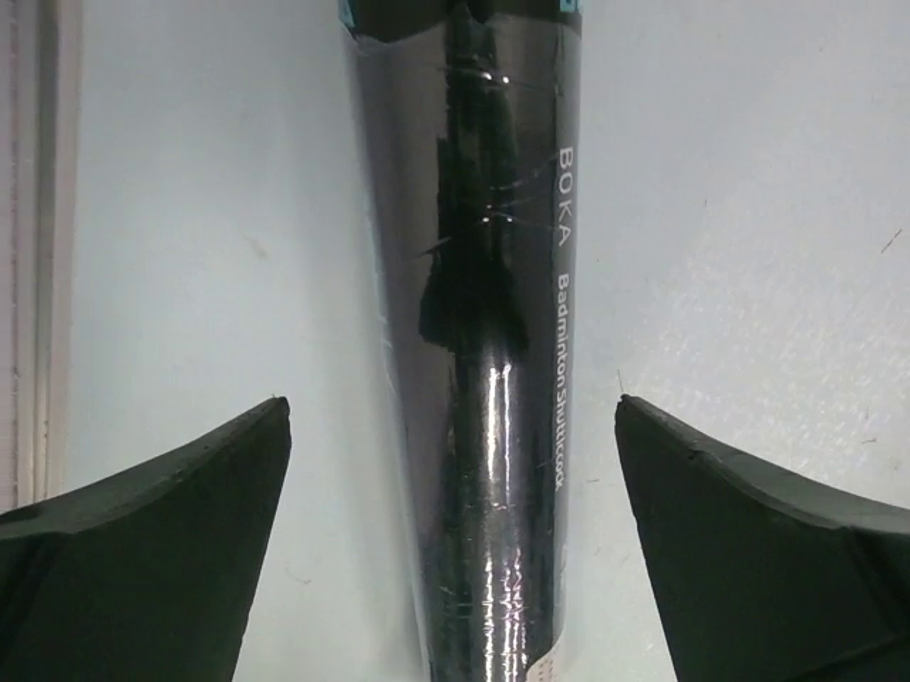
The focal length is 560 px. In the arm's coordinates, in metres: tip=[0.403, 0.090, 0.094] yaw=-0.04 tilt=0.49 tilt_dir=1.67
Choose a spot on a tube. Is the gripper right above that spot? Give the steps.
Tube: at (465, 85)
Spot straight below the gripper: (456, 390)
Gap right in the image ≈ 0.003 m
Gap up in the image ≈ 0.080 m
Image right, in the arm's axes = (cos(yaw), sin(yaw)) = (cos(-0.04), sin(-0.04)) = (0.999, -0.040)
Image up, in the arm's axes = (-sin(yaw), cos(yaw)) = (0.040, 0.999)
Move = gap right × image right + gap up × image up = 0.003 × (0.999, -0.040) + 0.080 × (0.040, 0.999) = (0.006, 0.080) m
Target = tip + move = (0.403, 0.090) + (0.006, 0.080) = (0.409, 0.170) m
Distance to move = √(0.006² + 0.080²) = 0.080 m
Lined up (within 0.02 m)? 0.080 ≥ 0.02, so no
